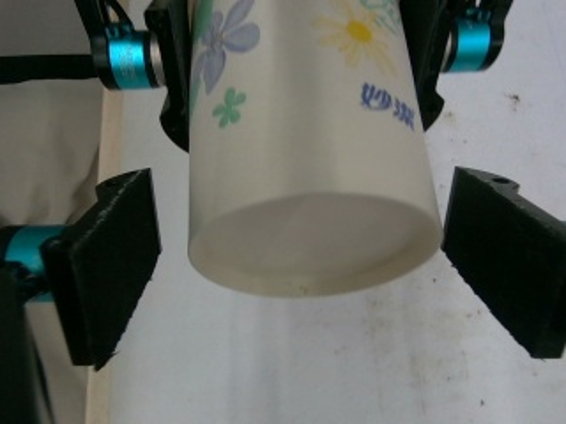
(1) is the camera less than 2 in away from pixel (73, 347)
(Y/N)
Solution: N
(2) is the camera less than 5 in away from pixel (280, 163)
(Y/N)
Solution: Y
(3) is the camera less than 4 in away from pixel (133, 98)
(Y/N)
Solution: N
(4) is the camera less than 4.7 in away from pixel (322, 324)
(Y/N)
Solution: N
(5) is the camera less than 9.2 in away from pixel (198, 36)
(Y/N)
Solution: Y
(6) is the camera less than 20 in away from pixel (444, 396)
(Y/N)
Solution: Y
